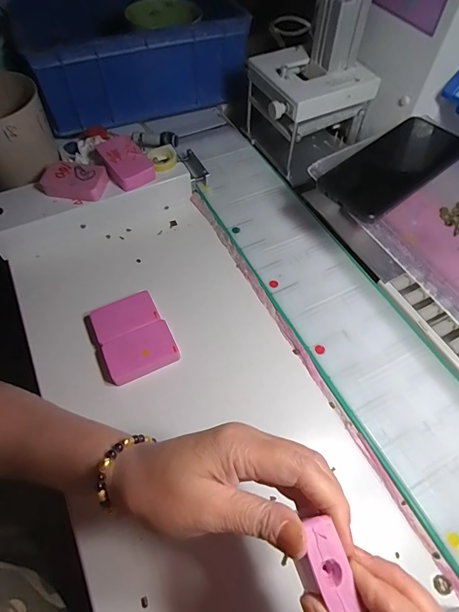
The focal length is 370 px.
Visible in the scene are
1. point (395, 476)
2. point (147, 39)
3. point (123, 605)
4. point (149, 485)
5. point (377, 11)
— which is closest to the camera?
point (149, 485)

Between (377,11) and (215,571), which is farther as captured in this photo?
(377,11)

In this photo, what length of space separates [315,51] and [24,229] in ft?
1.44

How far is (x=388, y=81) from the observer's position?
1.590ft

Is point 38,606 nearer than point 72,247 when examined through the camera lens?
Yes

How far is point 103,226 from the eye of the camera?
0.48 metres

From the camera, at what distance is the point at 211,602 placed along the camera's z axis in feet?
0.94

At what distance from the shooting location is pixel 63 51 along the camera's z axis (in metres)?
0.50

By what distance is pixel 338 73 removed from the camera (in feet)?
1.59

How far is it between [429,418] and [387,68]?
0.44 metres

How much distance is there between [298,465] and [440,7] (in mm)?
501

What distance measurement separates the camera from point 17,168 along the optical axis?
49.9cm

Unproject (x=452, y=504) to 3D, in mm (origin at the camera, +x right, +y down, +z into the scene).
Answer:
(190, 168, 313)

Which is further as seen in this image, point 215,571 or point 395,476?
point 395,476

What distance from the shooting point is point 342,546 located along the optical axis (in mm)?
183

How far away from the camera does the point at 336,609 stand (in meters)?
0.17

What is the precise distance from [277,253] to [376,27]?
1.013 feet

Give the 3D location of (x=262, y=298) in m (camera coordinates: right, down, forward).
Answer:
(0.039, -0.009, 0.433)

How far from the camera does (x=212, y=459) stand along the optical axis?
204 millimetres

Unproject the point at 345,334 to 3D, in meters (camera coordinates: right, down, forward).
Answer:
(0.126, 0.031, 0.400)

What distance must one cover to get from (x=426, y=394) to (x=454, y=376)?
0.131 feet

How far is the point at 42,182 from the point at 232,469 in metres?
0.42

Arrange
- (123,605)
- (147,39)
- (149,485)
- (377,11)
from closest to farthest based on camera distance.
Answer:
1. (149,485)
2. (123,605)
3. (377,11)
4. (147,39)
